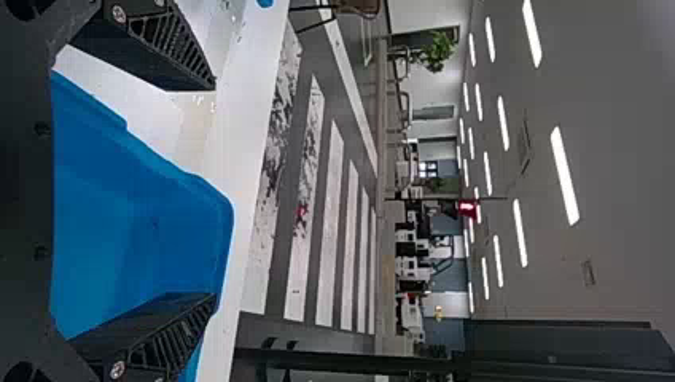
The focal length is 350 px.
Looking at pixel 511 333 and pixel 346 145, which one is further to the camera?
pixel 346 145

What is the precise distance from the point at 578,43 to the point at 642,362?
141.35 inches

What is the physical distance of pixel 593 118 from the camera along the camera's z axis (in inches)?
133.02

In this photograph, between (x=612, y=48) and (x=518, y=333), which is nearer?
(x=518, y=333)

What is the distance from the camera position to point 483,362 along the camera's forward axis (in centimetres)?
130.8

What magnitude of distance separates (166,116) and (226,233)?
0.509 feet

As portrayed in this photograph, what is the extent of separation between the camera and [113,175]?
297 millimetres

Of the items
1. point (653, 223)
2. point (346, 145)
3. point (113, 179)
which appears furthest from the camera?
point (346, 145)

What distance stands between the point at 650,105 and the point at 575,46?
139.9cm

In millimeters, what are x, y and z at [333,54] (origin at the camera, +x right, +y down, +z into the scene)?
(-104, -1605, 4102)

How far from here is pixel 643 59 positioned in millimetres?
2748

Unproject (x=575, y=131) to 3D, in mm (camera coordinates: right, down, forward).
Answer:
(2510, -629, 3689)

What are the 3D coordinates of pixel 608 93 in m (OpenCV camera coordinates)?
(2.458, -0.891, 3.156)

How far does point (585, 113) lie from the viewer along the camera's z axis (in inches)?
138.75

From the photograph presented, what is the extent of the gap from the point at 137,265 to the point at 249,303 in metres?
1.790

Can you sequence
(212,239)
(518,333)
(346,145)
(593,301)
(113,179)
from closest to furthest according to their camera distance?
(113,179)
(212,239)
(518,333)
(593,301)
(346,145)

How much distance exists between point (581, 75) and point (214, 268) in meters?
4.365

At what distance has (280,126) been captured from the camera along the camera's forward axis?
2.579 metres

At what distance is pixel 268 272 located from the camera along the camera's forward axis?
2255 mm

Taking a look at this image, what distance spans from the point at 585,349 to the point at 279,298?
5.750ft

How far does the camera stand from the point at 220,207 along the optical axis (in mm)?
375

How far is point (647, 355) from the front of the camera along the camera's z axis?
1.235 metres

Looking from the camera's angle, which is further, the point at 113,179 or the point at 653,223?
the point at 653,223
